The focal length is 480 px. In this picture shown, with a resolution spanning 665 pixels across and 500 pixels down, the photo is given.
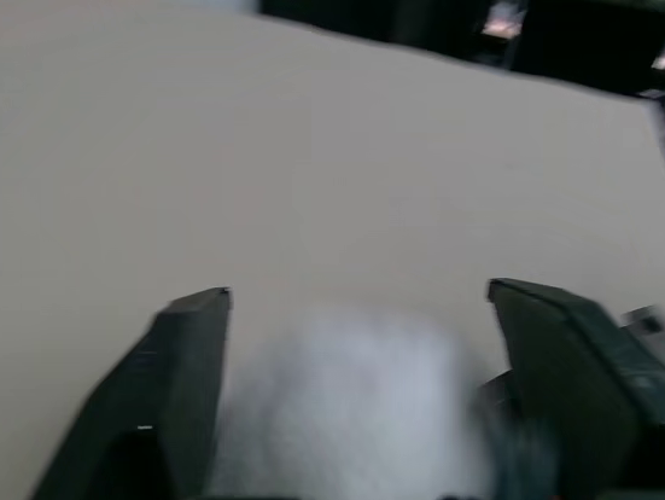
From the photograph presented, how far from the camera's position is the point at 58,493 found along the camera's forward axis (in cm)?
5.6

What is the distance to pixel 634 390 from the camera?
0.064 meters

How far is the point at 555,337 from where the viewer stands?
0.261 ft

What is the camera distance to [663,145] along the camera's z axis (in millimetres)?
391

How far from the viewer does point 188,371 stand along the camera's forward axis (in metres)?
0.071

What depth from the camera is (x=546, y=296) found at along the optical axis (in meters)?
0.086

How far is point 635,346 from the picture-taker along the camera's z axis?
71 mm

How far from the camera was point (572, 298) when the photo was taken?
8.3 cm

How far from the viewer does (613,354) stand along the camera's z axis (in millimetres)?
69
